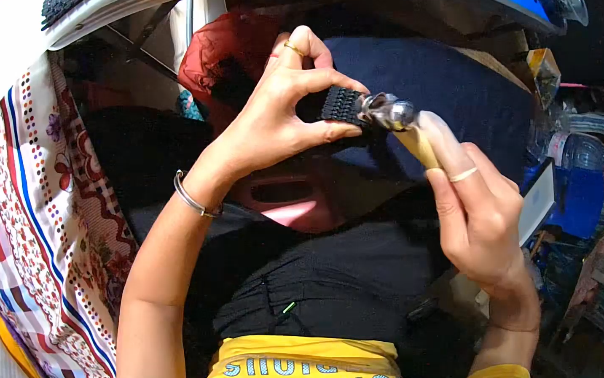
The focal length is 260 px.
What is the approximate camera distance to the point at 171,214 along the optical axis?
228mm

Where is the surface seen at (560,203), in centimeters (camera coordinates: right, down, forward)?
(103.6, 6.7, 65.7)

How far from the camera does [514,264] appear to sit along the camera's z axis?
15.4cm

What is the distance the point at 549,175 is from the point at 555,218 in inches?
7.67

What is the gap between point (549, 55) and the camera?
52.3 centimetres

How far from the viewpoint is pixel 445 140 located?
139mm

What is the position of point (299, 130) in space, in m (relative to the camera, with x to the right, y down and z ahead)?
(-0.002, -0.044, 0.196)

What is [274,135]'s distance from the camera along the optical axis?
19.4cm

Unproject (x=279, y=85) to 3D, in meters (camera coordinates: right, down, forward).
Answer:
(-0.018, -0.076, 0.180)

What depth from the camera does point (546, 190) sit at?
657mm

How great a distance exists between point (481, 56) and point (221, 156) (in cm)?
30.5

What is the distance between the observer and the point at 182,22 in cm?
59.2

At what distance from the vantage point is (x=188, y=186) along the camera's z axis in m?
0.216

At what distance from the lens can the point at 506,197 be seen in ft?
0.408

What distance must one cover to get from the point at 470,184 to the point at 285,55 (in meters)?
0.164
